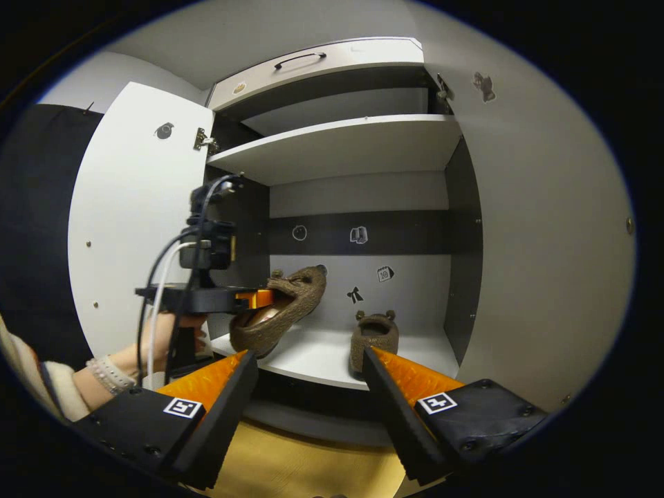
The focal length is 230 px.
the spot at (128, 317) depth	21 cm
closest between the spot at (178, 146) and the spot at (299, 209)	The spot at (178, 146)
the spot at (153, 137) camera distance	25 cm
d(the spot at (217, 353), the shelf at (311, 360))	20 cm
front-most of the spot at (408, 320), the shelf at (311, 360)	The shelf at (311, 360)
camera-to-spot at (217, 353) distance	36 cm
